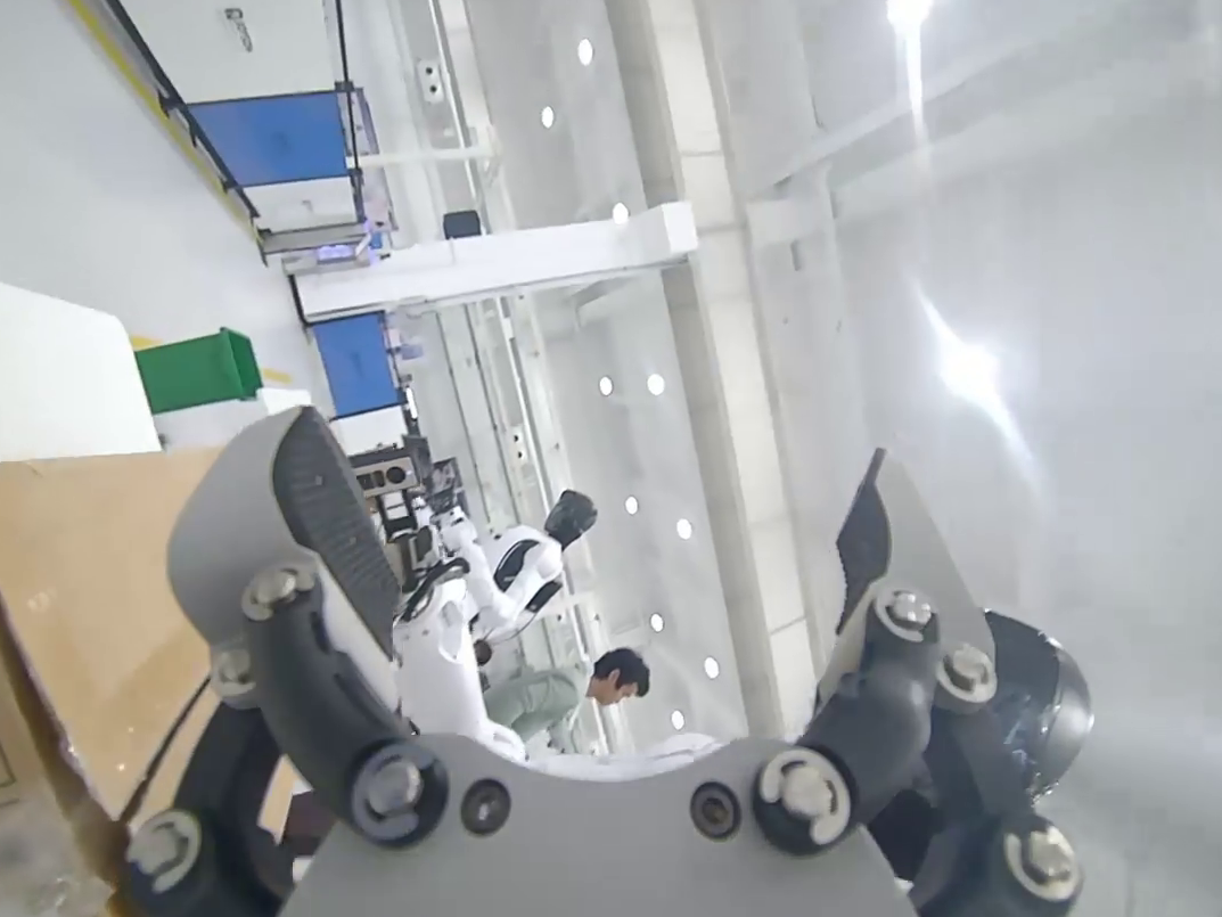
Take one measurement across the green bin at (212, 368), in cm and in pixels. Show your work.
Physical size ≈ 21.5 cm
Opposite edges: (191, 340), (208, 404)
Size in the image = sqrt((208 - 191)^2 + (404 - 340)^2) = 66 px
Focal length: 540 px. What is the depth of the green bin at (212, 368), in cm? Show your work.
Depth = focal length * physical size / size in the image = 540 * 21.5 / 66 = 175.9 cm
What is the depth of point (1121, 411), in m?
3.281
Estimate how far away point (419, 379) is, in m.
6.939
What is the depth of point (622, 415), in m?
7.370
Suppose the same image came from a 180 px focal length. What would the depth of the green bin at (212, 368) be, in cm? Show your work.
Depth = focal length * physical size / size in the image = 180 * 21.5 / 66 = 58.6 cm
